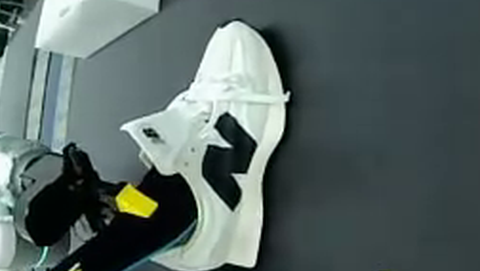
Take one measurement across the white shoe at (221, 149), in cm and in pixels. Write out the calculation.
Physical size ≈ 14.3 cm
Endpoints: (153, 166), (283, 134)
Size in the image = sqrt((283 - 153)^2 + (166 - 134)^2) = 134 px
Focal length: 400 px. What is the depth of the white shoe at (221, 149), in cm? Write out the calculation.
Depth = focal length * physical size / size in the image = 400 * 14.3 / 134 = 42.7 cm
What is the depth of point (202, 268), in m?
0.406
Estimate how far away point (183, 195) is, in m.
0.424
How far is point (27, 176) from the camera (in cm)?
44.0
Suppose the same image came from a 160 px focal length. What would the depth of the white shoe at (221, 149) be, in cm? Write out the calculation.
Depth = focal length * physical size / size in the image = 160 * 14.3 / 134 = 17.1 cm
